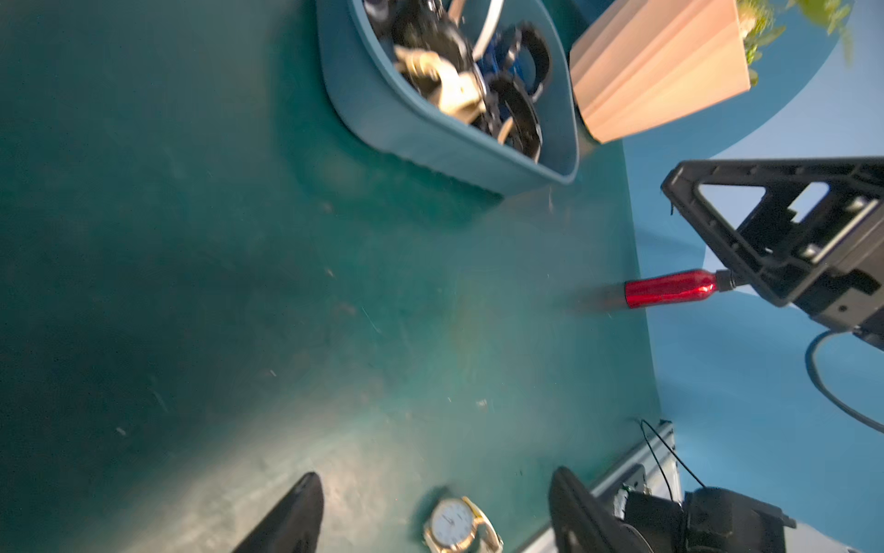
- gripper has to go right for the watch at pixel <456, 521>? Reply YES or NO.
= YES
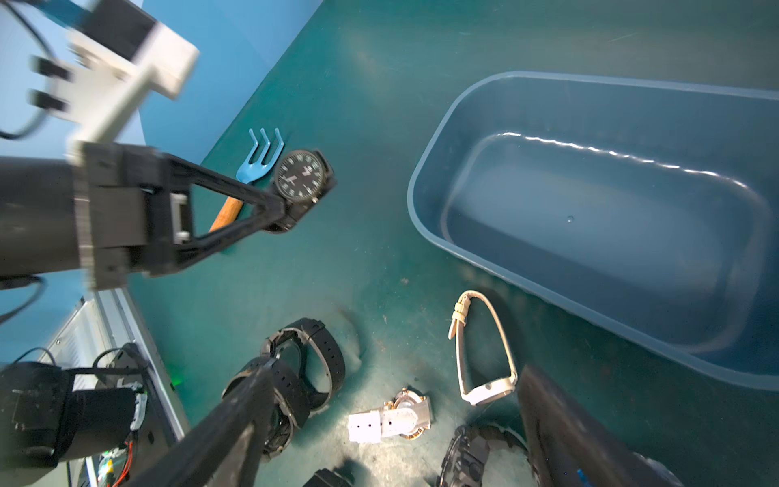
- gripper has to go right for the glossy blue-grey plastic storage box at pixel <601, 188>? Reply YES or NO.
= YES
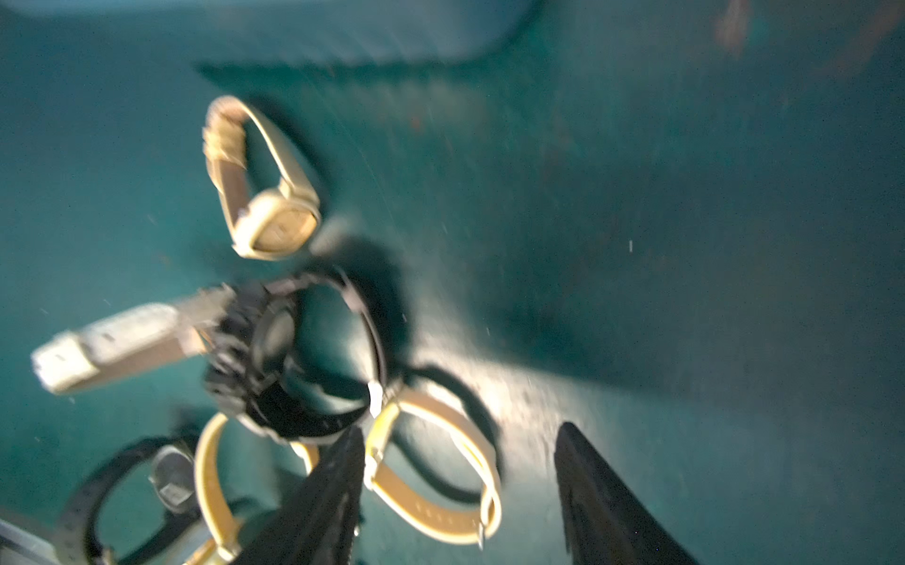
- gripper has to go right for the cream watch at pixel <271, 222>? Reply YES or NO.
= NO
